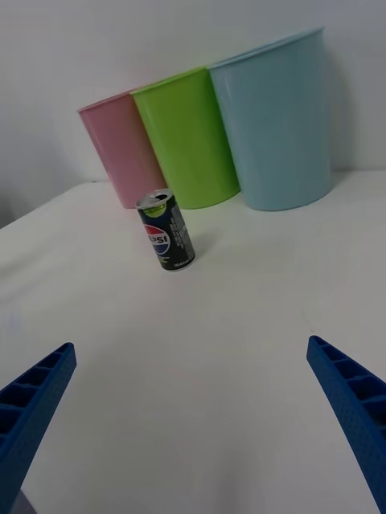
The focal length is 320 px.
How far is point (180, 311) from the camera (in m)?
0.37
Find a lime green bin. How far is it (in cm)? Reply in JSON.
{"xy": [184, 136], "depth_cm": 52.6}
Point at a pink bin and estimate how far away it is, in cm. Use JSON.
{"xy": [122, 148], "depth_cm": 63.1}
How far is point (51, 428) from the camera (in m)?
0.29
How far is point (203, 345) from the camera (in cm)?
31.6
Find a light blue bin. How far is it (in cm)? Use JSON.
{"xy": [277, 119], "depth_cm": 42.4}
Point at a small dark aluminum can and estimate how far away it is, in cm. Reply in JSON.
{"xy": [166, 230], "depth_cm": 40.9}
